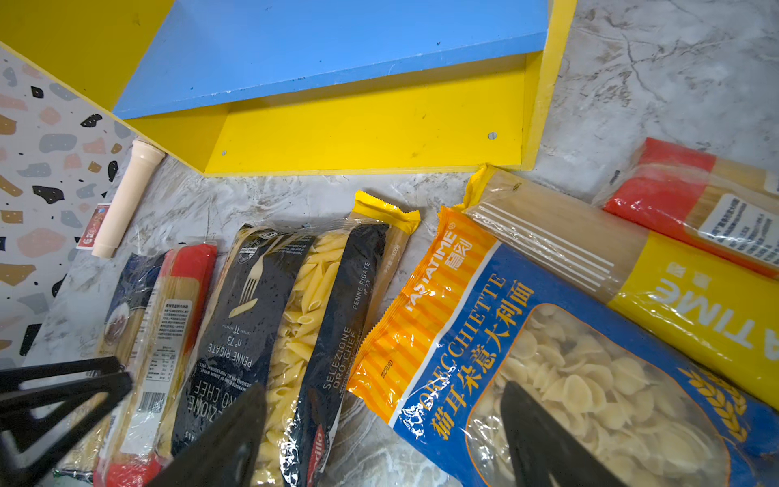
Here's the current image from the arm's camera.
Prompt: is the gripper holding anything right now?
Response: No, the gripper's fingers look open and aren't holding anything.

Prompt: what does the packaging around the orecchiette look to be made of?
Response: Printed plastic film with a clear window

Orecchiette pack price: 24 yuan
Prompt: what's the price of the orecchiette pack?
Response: The orecchiette pack costs 24 yuan.

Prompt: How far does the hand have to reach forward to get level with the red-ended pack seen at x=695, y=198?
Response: about 0.129m

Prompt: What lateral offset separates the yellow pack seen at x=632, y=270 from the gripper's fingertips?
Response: right by 0.182m

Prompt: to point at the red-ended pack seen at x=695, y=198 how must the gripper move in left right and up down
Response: right by 0.233m and up by 0.024m

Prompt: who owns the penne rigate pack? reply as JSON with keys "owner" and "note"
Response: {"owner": null, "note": "can't tell from the photo"}

